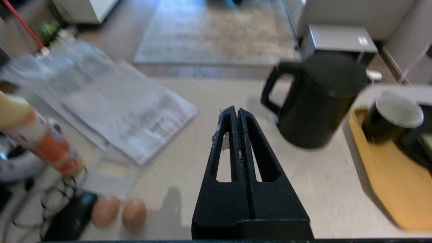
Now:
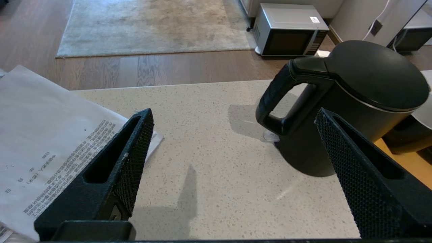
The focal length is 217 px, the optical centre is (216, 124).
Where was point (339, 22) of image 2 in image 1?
[394, 45]
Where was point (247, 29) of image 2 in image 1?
[295, 48]
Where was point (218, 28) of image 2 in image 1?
[267, 46]
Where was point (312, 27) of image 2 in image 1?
[358, 49]
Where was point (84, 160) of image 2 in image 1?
[152, 117]
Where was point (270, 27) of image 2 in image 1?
[315, 47]
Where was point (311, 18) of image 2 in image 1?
[359, 40]
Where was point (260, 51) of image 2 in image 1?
hidden
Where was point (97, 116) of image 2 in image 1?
[161, 93]
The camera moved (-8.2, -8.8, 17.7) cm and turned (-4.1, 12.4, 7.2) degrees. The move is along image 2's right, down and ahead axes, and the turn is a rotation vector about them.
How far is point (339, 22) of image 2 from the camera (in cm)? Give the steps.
Match in image 1: (394, 45)
Lens distortion: small
Without the rotation = (394, 45) rotated by (4.1, -12.4, -7.2) degrees = (320, 22)
Parallax in x = 320 - 339 = -19 px
Pixels from centre = 320 - 216 = 104 px
Depth = (focal length × move right - pixels from centre × move ahead) / parallax = (217 × (-8.2) - 104 × 17.7) / (-19) = (-1779.4 - 1840.8) / (-19) = -3620.2 / (-19) = 190.5 cm
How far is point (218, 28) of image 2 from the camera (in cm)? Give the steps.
Match in image 1: (267, 46)
Lens distortion: small
Without the rotation = (267, 46) rotated by (4.1, -12.4, -7.2) degrees = (209, 27)
Parallax in x = 209 - 218 = -9 px, too small to triangulate
Depth by eye ≈ 195.9 cm
